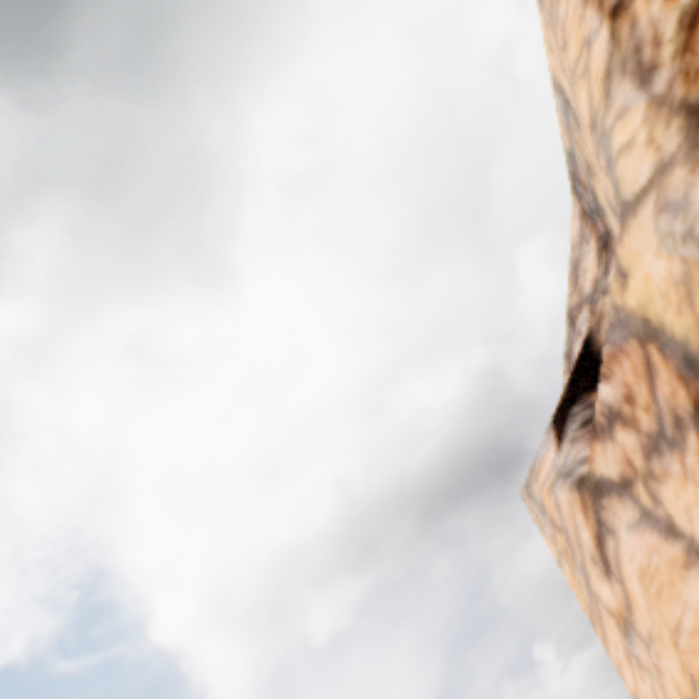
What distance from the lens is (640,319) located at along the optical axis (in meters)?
3.64

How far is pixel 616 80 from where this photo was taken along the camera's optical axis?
377 centimetres

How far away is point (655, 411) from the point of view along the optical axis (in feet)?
12.2

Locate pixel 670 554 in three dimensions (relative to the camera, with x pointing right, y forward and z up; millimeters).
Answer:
(1723, 3839, -1057)

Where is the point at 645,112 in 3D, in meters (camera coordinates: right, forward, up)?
(1.43, 3.47, 1.09)

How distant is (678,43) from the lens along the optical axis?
3.28 meters

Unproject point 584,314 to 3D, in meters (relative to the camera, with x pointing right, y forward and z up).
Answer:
(2.59, 7.94, 0.36)

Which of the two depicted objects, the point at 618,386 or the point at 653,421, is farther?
the point at 618,386

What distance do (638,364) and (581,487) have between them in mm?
1393

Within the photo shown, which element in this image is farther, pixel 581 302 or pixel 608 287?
pixel 581 302

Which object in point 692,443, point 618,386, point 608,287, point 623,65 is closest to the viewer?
point 692,443

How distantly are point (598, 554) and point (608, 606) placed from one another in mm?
425

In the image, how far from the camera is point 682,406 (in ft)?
11.4

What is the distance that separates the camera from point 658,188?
3309mm

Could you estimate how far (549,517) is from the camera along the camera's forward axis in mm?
6245

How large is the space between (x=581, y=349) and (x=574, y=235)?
1.84m

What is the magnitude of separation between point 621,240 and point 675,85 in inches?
29.0

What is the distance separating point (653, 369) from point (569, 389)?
364cm

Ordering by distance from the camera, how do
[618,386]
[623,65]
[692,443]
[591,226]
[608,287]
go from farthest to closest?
[591,226], [608,287], [618,386], [623,65], [692,443]

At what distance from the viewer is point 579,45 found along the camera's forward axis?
460 centimetres

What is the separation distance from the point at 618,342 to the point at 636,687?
256cm

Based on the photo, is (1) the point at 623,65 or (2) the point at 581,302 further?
(2) the point at 581,302

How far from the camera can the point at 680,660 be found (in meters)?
3.87
